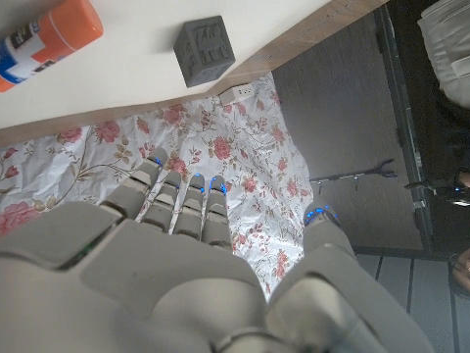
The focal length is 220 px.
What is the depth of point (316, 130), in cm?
191.8
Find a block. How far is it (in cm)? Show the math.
Location: (203, 48)
Edges: (178, 58), (229, 42)
Size in pixels = √((229 − 178)² + (58 − 42)²) = 53 px
True size ≈ 6.6 cm
Depth = focal length × true size ÷ size in pixels = 220 × 6.6 ÷ 53 = 27.4 cm
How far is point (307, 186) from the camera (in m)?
1.107
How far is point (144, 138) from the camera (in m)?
0.615
